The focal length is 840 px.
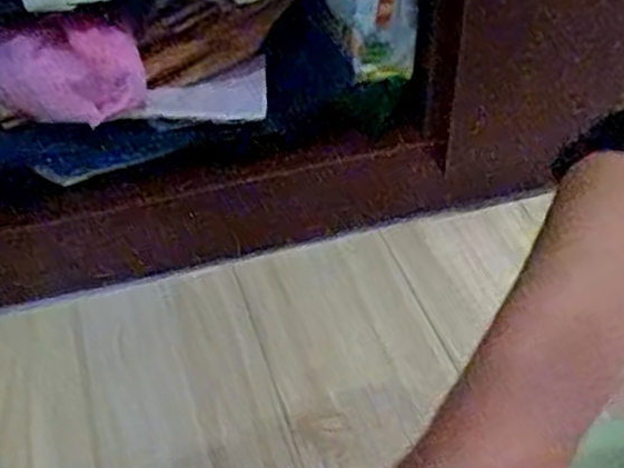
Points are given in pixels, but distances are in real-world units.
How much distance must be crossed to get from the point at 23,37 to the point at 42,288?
0.626 ft

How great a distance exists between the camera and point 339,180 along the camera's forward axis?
0.651m

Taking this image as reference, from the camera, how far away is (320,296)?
665mm

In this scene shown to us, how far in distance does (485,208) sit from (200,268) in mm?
240

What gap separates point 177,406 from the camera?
0.609 m

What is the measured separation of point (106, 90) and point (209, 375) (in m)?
0.225

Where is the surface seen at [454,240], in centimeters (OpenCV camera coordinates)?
(11.6, 0.6, 69.3)

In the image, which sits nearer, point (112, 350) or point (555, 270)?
point (555, 270)

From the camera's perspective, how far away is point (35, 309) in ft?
2.037

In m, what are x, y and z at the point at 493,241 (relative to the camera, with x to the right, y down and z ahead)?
(0.147, 0.006, 0.691)

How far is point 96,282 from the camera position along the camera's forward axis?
63.4cm

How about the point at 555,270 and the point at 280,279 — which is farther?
the point at 280,279

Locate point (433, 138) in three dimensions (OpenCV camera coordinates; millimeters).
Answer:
(92, -72, 644)

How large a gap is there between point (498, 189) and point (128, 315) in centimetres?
31.5

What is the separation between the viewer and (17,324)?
61.7cm

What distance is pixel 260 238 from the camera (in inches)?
26.10

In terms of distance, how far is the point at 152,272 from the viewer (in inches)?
25.41

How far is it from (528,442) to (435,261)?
1.448 ft

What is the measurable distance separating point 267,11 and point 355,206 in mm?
166

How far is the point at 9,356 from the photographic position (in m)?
0.606

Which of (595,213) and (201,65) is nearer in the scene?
(595,213)
